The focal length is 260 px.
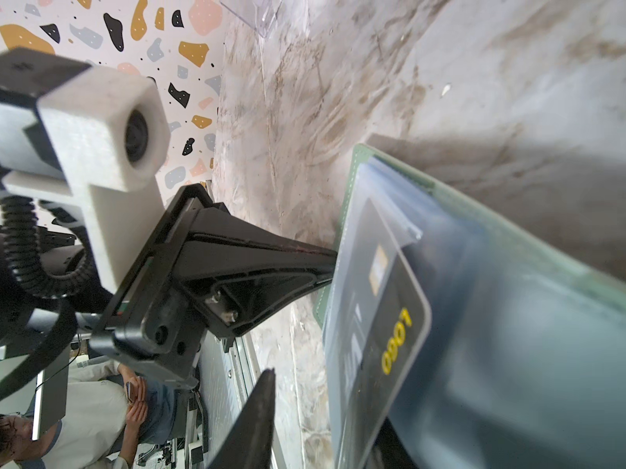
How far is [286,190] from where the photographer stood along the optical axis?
219mm

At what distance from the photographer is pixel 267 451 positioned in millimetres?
76

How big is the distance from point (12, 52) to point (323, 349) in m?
0.180

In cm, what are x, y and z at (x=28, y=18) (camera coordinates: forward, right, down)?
(41.6, -45.9, -32.7)

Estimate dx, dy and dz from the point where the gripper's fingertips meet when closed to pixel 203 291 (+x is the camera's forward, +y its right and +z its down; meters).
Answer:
(0.034, -0.052, -0.023)

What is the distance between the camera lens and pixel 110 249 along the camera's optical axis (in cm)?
10.9

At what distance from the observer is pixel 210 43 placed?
1.699ft

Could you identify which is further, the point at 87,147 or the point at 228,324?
the point at 228,324

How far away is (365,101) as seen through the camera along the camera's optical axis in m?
0.133

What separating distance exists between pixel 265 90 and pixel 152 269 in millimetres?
213

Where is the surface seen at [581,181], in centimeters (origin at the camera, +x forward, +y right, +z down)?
(6.4, 6.5, -1.2)

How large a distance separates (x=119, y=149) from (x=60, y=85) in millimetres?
24

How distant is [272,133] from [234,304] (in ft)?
0.535

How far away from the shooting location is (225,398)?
0.408 m

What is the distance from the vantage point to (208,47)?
52.0cm

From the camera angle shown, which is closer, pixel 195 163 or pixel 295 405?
pixel 295 405

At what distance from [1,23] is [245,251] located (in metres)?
0.623

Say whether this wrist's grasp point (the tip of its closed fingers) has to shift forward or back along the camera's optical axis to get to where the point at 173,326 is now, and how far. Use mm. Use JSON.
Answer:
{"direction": "forward", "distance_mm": 27}

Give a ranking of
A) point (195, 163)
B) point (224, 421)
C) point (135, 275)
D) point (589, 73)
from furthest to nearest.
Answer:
point (195, 163) > point (224, 421) > point (135, 275) > point (589, 73)

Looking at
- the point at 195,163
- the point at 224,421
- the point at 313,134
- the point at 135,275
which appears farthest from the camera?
the point at 195,163

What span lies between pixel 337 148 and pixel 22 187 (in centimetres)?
13.5

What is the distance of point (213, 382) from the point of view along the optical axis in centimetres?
51.2

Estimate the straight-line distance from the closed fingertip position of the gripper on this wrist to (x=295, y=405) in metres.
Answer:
0.127

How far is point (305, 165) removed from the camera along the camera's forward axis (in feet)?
0.621

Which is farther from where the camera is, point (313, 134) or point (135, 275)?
point (313, 134)

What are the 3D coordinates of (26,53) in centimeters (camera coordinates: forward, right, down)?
(8.4, -9.3, -5.5)

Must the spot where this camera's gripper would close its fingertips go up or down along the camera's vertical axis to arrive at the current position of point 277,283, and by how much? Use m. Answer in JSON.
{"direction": "up", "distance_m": 0.023}
